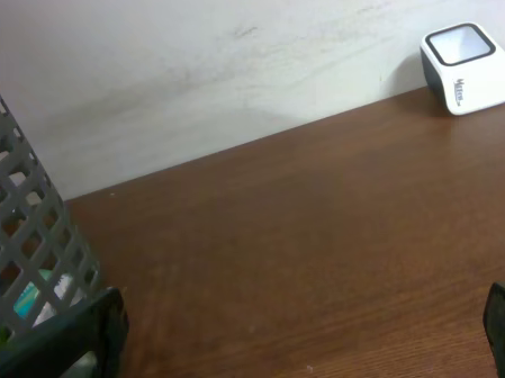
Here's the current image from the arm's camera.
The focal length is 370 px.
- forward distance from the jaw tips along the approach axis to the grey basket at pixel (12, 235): 0.150 metres
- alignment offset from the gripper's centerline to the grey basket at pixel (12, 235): Left 0.219 metres / down 0.086 metres
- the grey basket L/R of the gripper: Left
